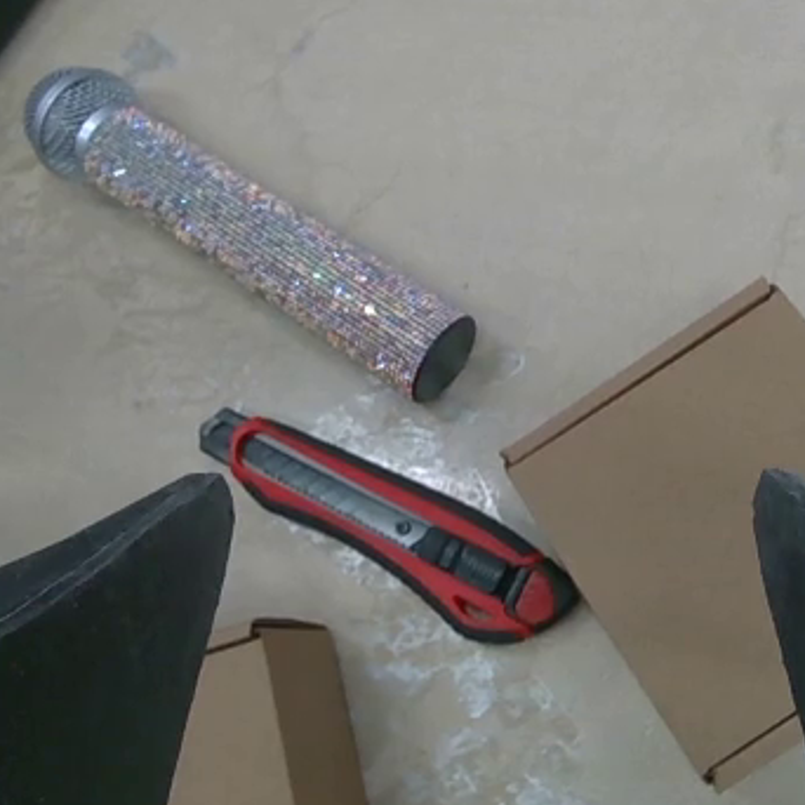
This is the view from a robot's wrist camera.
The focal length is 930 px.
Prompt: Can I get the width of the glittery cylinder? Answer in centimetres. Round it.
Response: ~3 cm

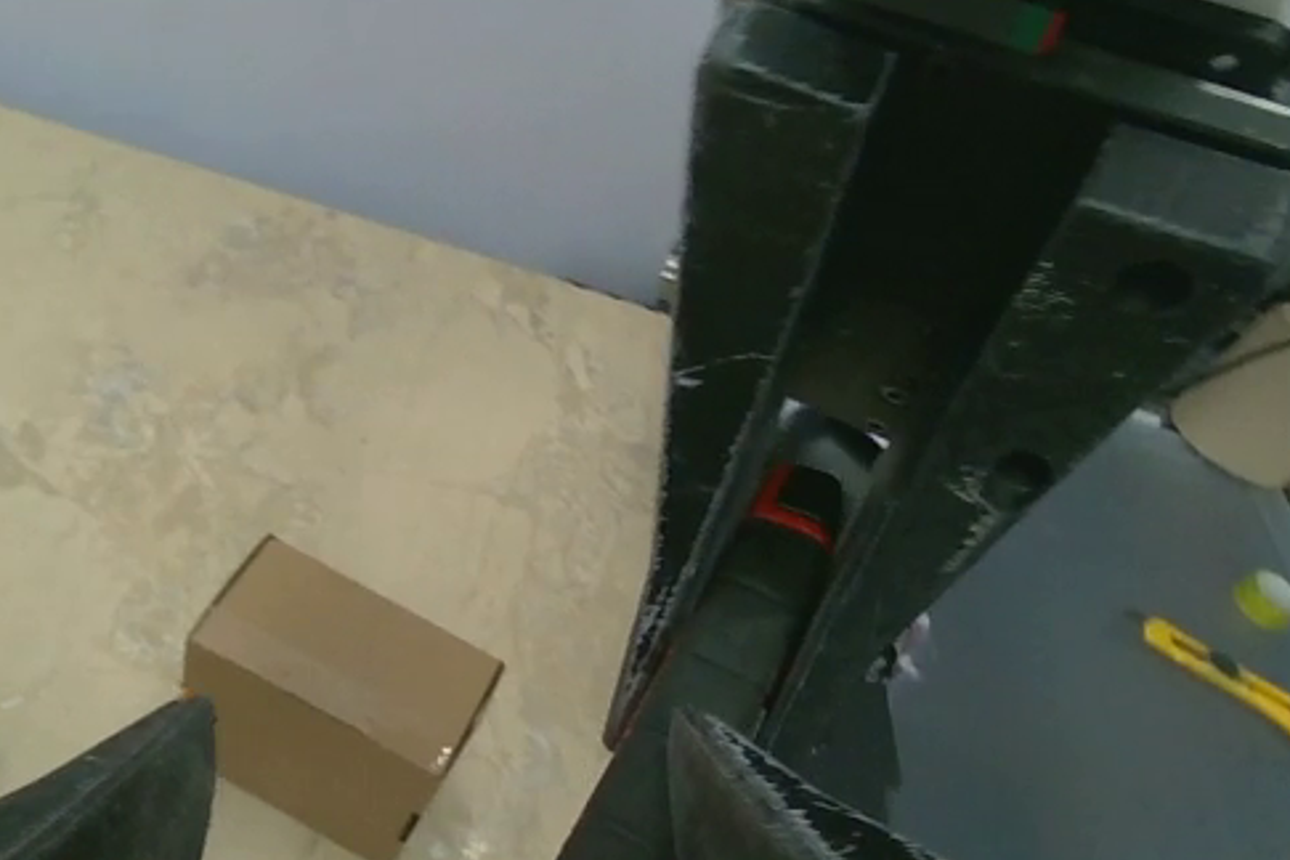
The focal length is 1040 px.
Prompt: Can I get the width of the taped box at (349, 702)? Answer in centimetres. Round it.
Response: ~11 cm

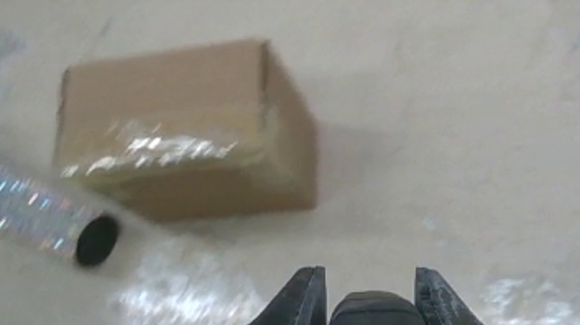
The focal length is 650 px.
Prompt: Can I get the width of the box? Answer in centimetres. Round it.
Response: ~14 cm

